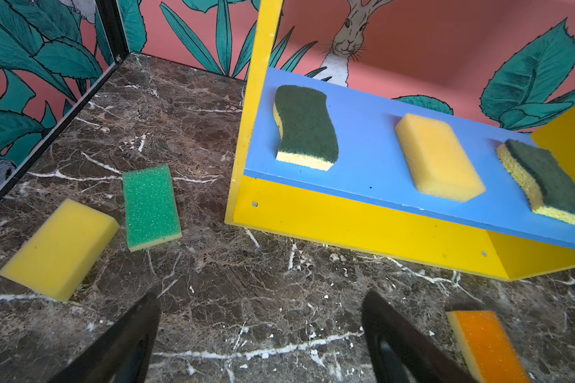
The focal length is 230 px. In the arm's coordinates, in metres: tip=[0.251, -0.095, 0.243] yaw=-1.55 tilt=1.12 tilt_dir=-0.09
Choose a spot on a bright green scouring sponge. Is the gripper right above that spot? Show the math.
Bright green scouring sponge: at (151, 206)
Where the gripper would land: (214, 338)
Error right in the picture ~ -0.108 m
Error up in the picture ~ 0.149 m
Picture right, in the arm's axes = (cos(yaw), sin(yaw)) = (cos(-1.55), sin(-1.55)) = (0.021, -1.000)
Picture up, in the arm's axes = (-sin(yaw), cos(yaw)) = (1.000, 0.021)
Move = error right * picture right + error up * picture up = -0.108 * (0.021, -1.000) + 0.149 * (1.000, 0.021) = (0.147, 0.111) m
Goal = tip + move = (0.251, -0.095) + (0.147, 0.111) = (0.398, 0.016) m
Distance to move = sqrt(0.147**2 + 0.111**2) = 0.184 m
Lined up (within 0.02 m)? 0.184 >= 0.02, so no
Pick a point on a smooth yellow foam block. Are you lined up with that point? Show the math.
Smooth yellow foam block: at (60, 248)
Where the gripper would land: (214, 338)
Error right in the picture ~ -0.193 m
Error up in the picture ~ 0.083 m
Picture right, in the arm's axes = (cos(yaw), sin(yaw)) = (cos(-1.55), sin(-1.55)) = (0.021, -1.000)
Picture up, in the arm's axes = (-sin(yaw), cos(yaw)) = (1.000, 0.021)
Move = error right * picture right + error up * picture up = -0.193 * (0.021, -1.000) + 0.083 * (1.000, 0.021) = (0.079, 0.195) m
Goal = tip + move = (0.251, -0.095) + (0.079, 0.195) = (0.330, 0.100) m
Distance to move = sqrt(0.079**2 + 0.195**2) = 0.210 m
Lined up (within 0.02 m)? 0.210 >= 0.02, so no
